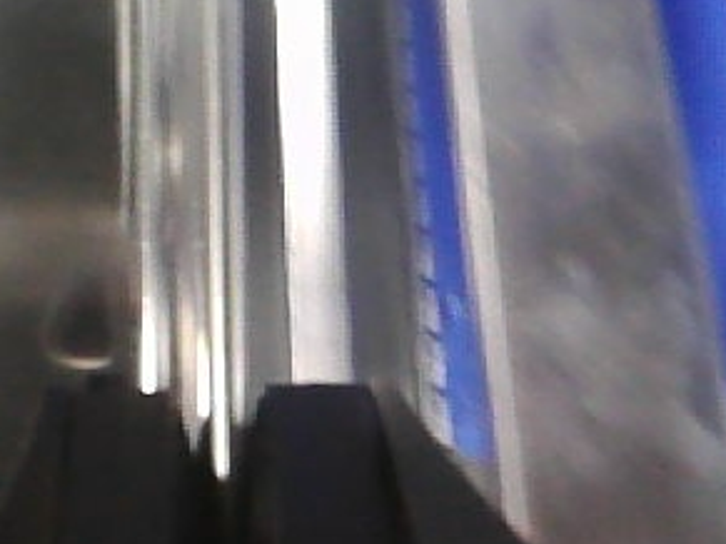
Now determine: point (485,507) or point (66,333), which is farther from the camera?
point (66,333)

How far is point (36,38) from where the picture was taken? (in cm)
17.9

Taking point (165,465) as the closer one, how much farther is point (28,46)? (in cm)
8.3

